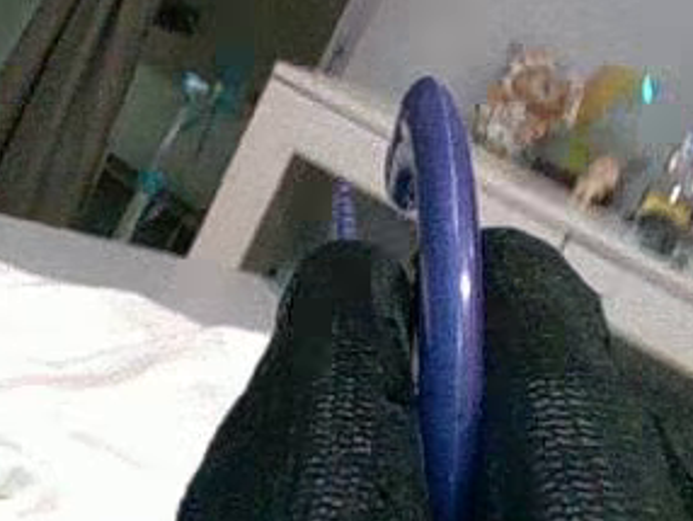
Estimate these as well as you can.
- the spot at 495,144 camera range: 125.9 centimetres.
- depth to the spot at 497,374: 7.2 centimetres.
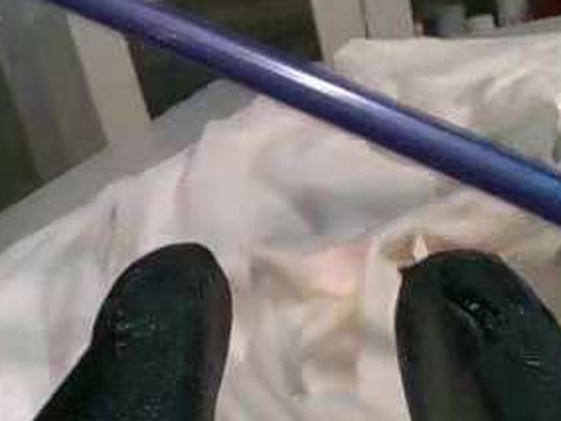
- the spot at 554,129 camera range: 39.5 centimetres.
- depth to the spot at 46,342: 31.1 centimetres.
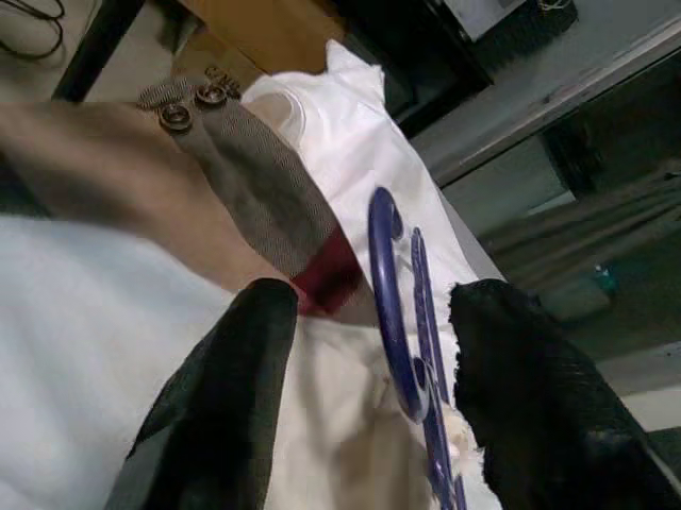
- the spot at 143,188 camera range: 12.3 centimetres.
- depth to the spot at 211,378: 6.7 centimetres.
